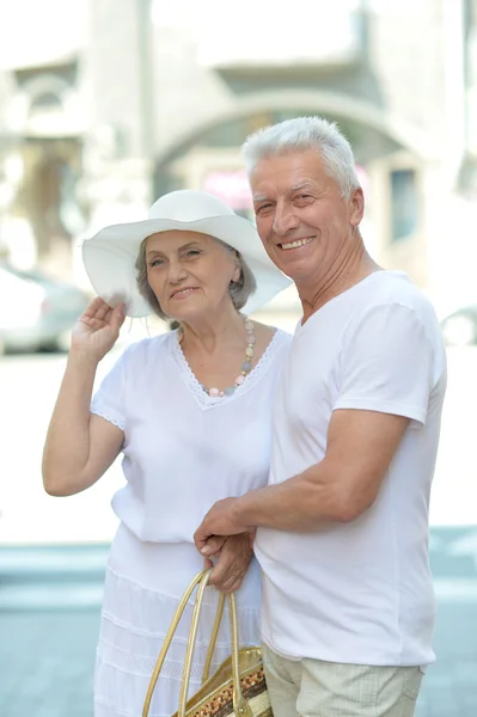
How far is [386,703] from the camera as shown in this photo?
3314mm

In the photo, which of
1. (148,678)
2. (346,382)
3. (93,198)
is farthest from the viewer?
(93,198)

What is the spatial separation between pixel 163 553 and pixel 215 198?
731 millimetres

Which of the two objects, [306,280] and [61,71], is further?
[61,71]

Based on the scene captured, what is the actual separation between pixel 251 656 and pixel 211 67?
33606 millimetres

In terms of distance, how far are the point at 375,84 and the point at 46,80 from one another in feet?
19.0

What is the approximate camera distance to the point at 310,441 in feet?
11.2

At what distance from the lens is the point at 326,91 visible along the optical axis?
1435 inches

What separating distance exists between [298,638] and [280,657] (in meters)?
0.12

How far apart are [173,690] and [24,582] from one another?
19.0ft

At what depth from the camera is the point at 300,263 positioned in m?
3.48

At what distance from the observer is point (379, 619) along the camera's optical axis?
3.31 meters

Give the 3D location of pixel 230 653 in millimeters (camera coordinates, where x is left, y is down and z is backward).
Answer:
(17, 589, -4197)

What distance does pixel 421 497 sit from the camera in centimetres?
340

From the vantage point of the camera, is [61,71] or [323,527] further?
[61,71]

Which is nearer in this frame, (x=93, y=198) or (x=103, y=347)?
(x=103, y=347)

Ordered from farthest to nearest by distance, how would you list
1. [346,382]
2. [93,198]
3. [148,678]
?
1. [93,198]
2. [148,678]
3. [346,382]

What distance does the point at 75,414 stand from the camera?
4176mm

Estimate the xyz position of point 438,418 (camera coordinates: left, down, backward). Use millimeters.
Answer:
(-324, 98, -3406)

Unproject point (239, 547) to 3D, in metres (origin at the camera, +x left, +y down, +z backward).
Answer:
(0.00, 0.35, -3.93)

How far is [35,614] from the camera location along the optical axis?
362 inches

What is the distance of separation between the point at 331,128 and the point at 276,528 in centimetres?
67

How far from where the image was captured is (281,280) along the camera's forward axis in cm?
459
